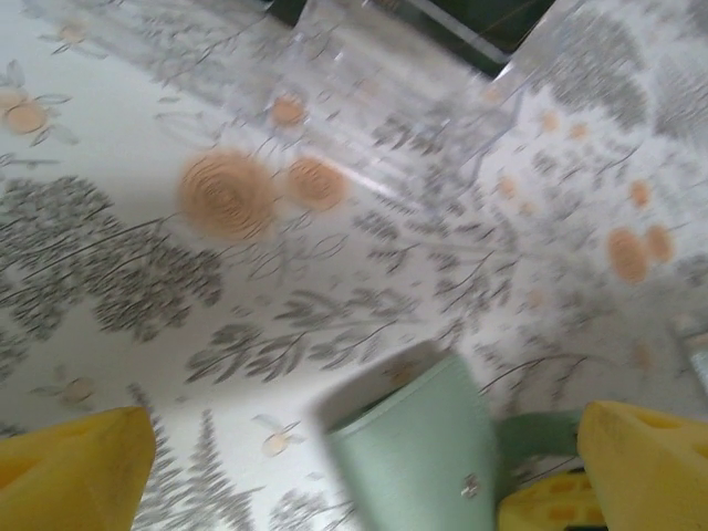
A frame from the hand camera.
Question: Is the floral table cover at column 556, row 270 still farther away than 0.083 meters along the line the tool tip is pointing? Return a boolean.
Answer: True

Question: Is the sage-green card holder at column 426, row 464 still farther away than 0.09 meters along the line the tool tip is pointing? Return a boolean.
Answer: False

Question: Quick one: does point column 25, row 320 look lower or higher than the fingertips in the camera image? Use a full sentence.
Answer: In the camera image, point column 25, row 320 appears higher than the fingertips.

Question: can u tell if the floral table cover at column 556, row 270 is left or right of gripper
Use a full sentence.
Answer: The floral table cover at column 556, row 270 lies to the gripper's right.

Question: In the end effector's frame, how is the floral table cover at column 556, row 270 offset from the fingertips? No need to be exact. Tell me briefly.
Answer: Shift 0.12 meters right, 0.04 meters down and 0.16 meters forward.

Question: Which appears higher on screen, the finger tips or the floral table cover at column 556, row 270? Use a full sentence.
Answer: In the 2D image, the floral table cover at column 556, row 270 appears higher than the finger tips.

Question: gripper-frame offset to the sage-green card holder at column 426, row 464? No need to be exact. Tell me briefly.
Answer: You'd move 0.03 meters right, 0.08 meters down and 0.06 meters forward.

